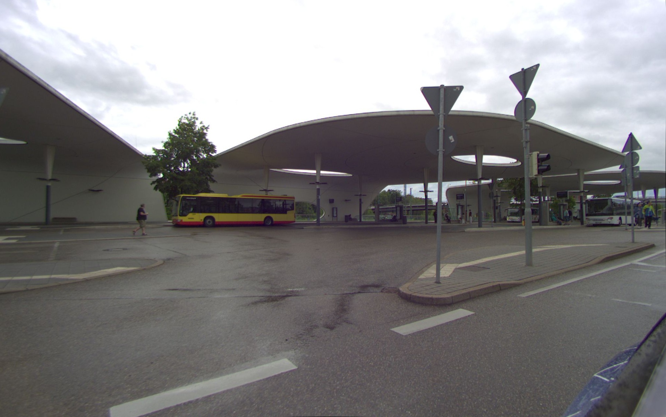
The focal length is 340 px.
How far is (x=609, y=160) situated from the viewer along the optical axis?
3868 cm

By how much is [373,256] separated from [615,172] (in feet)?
193

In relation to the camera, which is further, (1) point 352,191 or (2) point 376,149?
(1) point 352,191

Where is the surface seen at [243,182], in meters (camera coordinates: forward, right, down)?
(49.14, -12.15, -3.03)

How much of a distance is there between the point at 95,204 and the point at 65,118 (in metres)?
20.1

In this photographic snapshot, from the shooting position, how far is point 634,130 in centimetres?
1374

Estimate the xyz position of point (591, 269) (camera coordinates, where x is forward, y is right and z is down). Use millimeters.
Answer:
(8286, 6324, 1509)

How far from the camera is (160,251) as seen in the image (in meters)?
12.1

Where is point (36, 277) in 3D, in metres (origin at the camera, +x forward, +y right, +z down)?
(7.10, -6.02, 1.43)

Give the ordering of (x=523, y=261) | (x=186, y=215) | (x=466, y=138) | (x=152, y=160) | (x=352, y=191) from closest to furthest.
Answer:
(x=523, y=261), (x=466, y=138), (x=186, y=215), (x=152, y=160), (x=352, y=191)

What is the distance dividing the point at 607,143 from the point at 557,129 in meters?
11.1

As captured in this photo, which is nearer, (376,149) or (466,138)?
(466,138)

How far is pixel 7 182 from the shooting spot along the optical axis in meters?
34.7

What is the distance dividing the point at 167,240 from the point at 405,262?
12.1 metres

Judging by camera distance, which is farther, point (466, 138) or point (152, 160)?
point (152, 160)

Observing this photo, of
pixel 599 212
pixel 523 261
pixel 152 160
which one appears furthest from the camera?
pixel 599 212

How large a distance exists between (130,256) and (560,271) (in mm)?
11957

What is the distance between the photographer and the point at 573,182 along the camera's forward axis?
2518 inches

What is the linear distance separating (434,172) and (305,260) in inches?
1562

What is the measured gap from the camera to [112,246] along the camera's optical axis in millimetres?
13670

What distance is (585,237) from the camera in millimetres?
16187

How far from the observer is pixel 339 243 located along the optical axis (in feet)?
50.6

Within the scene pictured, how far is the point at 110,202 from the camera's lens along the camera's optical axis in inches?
1569
